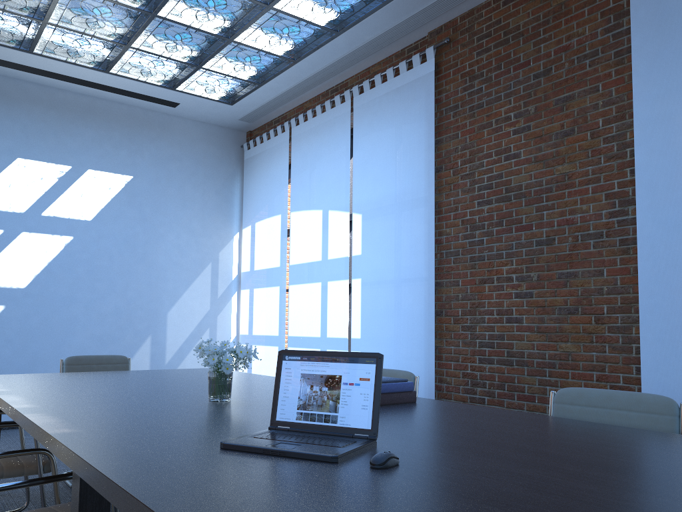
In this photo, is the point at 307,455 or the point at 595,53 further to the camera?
the point at 595,53

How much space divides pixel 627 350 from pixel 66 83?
6.58m

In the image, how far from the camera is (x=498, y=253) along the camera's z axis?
4.83 m

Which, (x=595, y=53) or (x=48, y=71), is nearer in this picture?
(x=595, y=53)

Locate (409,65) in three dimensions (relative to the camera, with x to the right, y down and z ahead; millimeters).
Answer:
(687, -2136, 5880)

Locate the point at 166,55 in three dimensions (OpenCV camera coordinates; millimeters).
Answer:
(-1843, -2365, 6221)

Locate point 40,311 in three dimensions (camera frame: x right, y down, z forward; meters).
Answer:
(-3.48, 0.36, 6.85)

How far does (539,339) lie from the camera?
447cm

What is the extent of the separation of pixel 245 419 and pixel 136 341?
5.64m

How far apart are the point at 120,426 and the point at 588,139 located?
368 cm

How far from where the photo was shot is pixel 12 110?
6.80 m

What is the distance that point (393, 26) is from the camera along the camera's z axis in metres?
5.52

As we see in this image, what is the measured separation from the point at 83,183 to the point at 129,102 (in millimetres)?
1211

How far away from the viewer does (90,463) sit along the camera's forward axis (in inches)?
60.4

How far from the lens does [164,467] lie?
149 centimetres

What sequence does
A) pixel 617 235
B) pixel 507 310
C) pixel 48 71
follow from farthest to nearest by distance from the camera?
pixel 48 71
pixel 507 310
pixel 617 235

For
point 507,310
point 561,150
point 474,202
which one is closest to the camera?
point 561,150

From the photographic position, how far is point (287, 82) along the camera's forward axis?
22.4 feet

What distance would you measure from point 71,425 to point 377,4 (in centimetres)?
446

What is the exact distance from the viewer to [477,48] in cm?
514

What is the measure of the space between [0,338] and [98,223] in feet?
5.63

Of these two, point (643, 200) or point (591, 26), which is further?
point (591, 26)

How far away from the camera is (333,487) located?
133 cm
